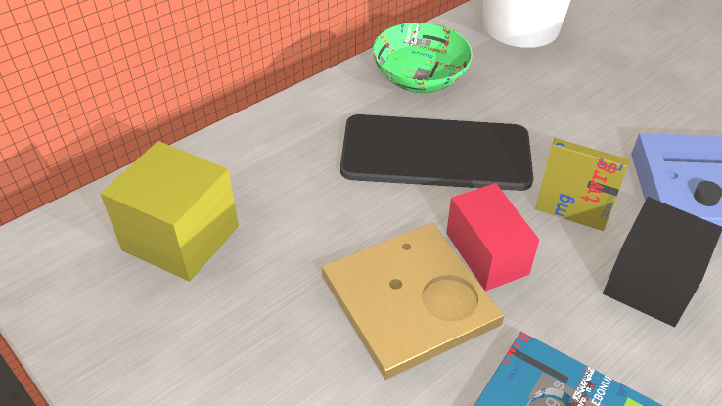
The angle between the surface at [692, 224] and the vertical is 90°.
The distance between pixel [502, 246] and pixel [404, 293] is 7 centimeters.
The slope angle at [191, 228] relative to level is 90°.
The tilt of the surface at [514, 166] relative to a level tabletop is 0°.
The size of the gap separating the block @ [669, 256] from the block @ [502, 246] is 5 centimeters.
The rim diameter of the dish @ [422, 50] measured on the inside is 9 centimeters.
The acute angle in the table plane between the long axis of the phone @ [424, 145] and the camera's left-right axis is 5°.
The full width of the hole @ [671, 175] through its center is 1 centimeter.
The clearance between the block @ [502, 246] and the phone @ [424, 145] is 3 centimeters.
